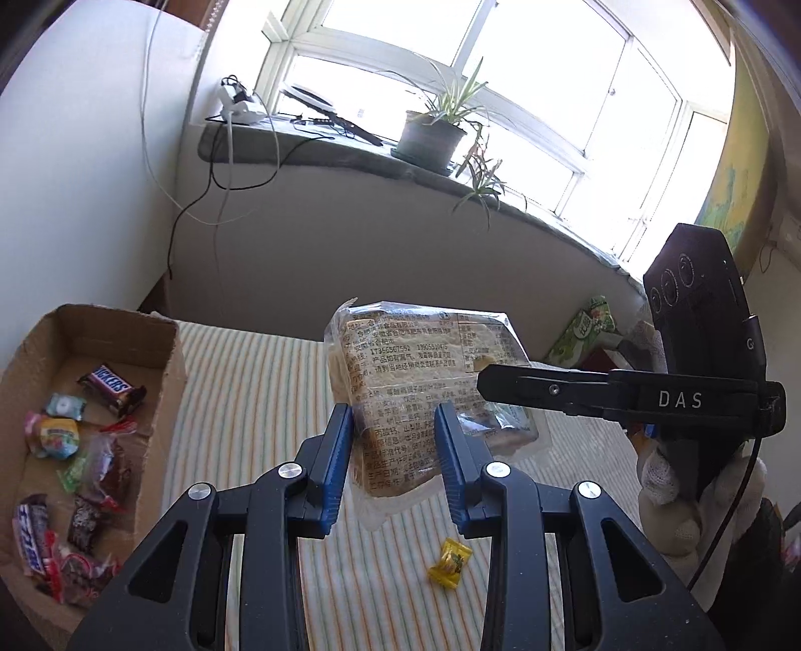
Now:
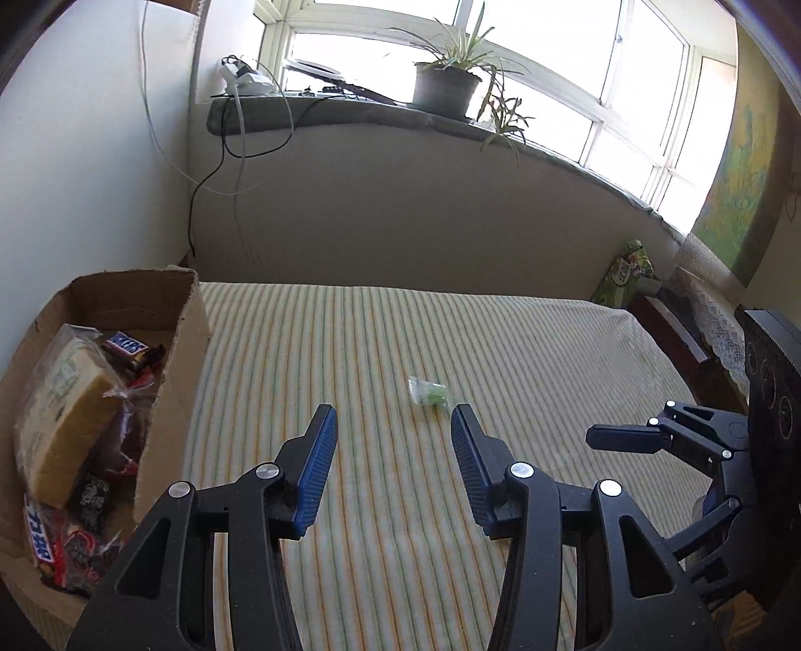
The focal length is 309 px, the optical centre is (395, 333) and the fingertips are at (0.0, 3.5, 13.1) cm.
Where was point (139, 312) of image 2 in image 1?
[122, 348]
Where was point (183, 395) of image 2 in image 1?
[164, 439]
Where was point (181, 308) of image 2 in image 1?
[166, 361]
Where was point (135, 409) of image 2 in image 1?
[116, 448]
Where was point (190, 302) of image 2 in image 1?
[173, 354]
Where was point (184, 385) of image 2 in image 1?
[165, 430]
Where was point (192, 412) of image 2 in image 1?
[170, 452]
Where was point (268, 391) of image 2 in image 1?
[239, 442]
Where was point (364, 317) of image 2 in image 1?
[326, 377]
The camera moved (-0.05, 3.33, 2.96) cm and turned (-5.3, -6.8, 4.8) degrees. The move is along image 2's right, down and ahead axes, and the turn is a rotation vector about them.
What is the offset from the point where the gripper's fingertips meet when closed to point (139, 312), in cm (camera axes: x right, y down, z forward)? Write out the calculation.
Same point in image 1: (122, 348)
Lens distortion: too large to triangulate
Estimated depth ≈ 20.8 cm
Right of the camera ≈ -23.1 cm
Down from the camera ≈ -1.9 cm
From the fingertips = (right, down, depth) − fingertips = (-23.1, -1.9, 20.8) − (0.0, 3.5, 13.1) = (-23.1, -5.4, 7.7) cm
Is that point where the fingertips would close? no
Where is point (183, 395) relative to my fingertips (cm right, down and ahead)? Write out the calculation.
Same point in image 1: (164, 439)
Lens distortion: too large to triangulate
Estimated depth ≈ 16.4 cm
Right of the camera ≈ -13.8 cm
Down from the camera ≈ 4.1 cm
From the fingertips = (right, down, depth) − fingertips = (-13.8, 4.1, 16.4) − (0.0, 3.5, 13.1) = (-13.8, 0.6, 3.3) cm
Is that point where the fingertips would close? no
